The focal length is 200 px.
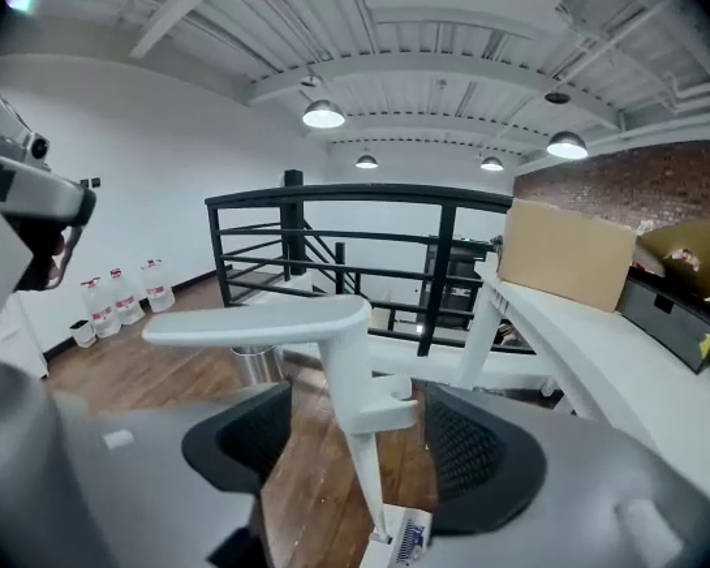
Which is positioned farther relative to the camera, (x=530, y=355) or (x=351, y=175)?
(x=351, y=175)

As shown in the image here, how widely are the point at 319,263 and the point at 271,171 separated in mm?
3338

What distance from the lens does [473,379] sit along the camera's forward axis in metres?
0.474

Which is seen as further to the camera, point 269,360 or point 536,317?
point 269,360

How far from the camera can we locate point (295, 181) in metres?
1.965

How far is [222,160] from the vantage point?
2.232m

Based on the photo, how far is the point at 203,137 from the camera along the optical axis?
1837 millimetres

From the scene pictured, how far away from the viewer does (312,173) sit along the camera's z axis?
15.640ft

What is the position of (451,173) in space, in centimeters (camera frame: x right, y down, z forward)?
(277.7, -318.9, 494.5)

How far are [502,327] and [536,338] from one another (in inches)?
228.03

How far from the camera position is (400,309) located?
3.302 feet

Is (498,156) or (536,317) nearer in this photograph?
(536,317)

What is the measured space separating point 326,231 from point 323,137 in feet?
18.116

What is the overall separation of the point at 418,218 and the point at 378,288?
2641 millimetres

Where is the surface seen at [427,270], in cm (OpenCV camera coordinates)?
(239.6, -45.6, 623.9)

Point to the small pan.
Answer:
[399, 545]

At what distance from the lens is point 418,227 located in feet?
18.754

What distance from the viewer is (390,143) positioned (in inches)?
198.39
